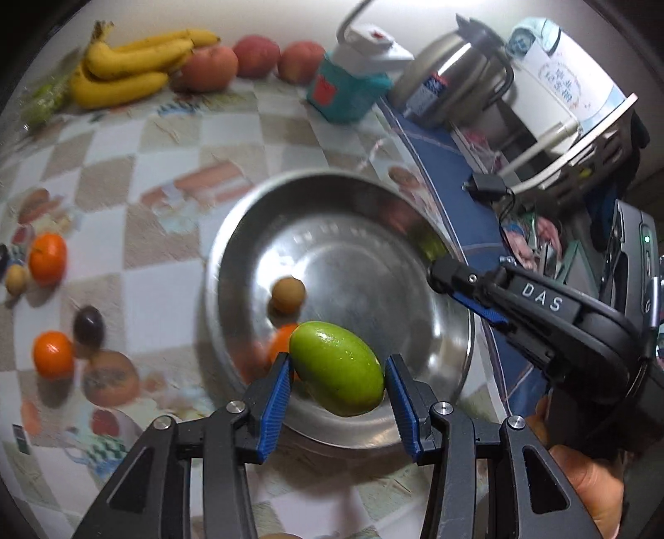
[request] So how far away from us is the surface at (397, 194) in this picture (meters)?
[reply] 0.233
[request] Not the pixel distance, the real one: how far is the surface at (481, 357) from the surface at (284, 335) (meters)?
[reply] 0.241
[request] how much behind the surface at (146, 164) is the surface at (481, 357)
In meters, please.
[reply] 0.102
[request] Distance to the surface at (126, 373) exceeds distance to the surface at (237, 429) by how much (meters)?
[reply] 0.052
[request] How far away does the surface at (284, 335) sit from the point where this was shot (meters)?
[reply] 0.155
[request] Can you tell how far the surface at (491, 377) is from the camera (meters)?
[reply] 0.266
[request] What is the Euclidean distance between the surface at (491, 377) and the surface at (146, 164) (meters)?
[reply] 0.445
